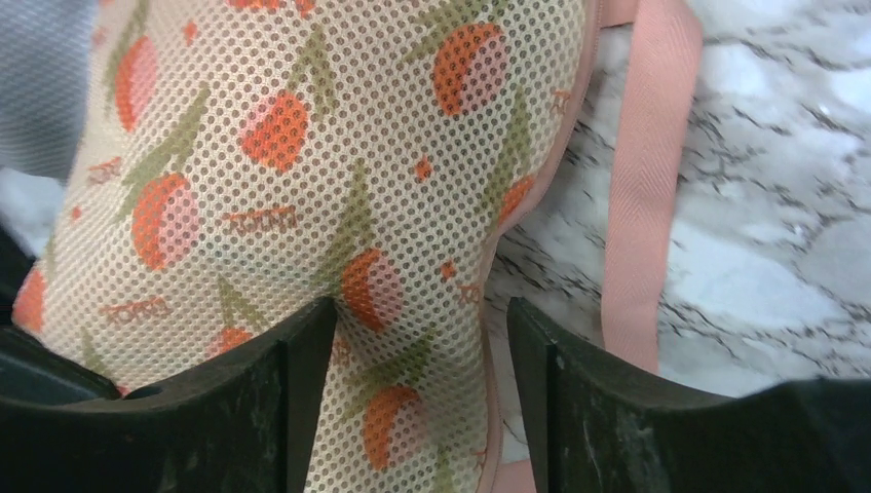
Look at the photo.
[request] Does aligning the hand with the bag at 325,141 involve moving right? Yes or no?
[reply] No
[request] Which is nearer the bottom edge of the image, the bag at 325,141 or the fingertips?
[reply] The fingertips
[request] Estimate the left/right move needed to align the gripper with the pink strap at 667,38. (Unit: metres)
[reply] Right by 0.080 metres
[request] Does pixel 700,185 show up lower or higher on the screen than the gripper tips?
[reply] Higher
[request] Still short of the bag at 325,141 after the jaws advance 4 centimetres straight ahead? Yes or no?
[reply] No
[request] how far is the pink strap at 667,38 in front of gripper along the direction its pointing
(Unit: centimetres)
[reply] 5.8 centimetres
